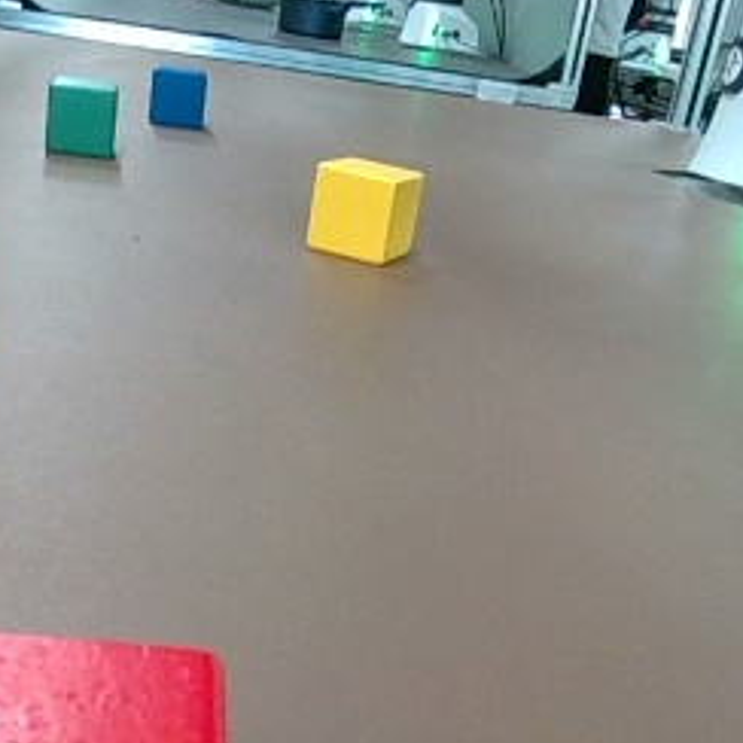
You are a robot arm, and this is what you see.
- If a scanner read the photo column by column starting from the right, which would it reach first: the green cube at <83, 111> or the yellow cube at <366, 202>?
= the yellow cube
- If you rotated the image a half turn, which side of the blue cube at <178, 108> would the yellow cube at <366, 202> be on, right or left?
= left
